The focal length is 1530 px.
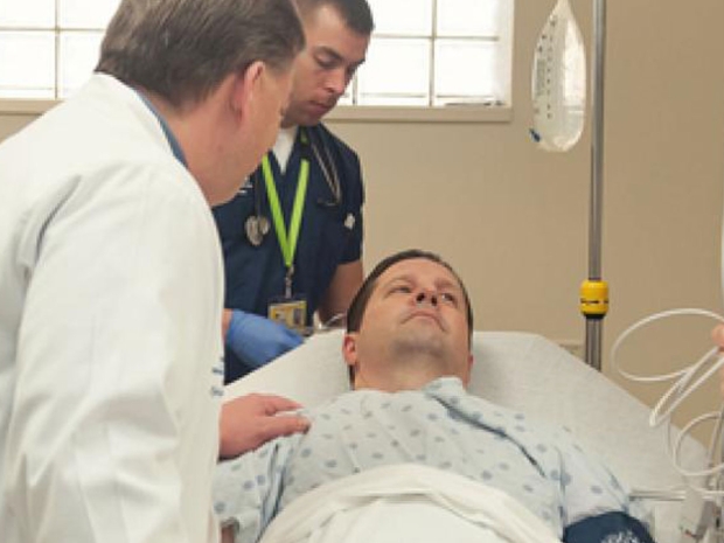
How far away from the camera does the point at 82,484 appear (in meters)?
1.31

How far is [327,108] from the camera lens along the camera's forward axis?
3.22 metres

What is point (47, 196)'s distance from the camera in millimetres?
1401

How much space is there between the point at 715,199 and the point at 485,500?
2316mm

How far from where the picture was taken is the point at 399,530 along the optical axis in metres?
2.15

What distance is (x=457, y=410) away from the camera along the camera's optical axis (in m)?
2.62

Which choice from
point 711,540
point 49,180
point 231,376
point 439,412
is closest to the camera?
point 49,180

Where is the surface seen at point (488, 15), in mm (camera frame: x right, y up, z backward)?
(375, 758, -4524)

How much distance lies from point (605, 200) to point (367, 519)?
90.5 inches

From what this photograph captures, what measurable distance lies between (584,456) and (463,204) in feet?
6.06

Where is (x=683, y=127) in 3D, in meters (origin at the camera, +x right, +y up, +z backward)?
(0.90, 0.40, -4.31)

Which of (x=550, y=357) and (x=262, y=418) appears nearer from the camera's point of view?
(x=262, y=418)

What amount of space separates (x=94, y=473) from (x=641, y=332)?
3182 millimetres

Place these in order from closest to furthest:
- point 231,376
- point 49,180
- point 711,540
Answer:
point 49,180 < point 711,540 < point 231,376

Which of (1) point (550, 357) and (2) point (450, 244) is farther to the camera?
(2) point (450, 244)

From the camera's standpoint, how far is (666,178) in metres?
4.32

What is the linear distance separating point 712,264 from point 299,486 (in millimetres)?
2215

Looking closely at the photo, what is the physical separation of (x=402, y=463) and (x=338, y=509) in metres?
0.22

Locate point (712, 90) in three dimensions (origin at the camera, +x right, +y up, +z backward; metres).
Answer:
(0.98, 0.51, -4.29)

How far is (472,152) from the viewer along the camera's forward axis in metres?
4.31

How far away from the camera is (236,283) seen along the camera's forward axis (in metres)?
3.27

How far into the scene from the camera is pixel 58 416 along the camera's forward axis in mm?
1325

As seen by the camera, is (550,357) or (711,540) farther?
(550,357)
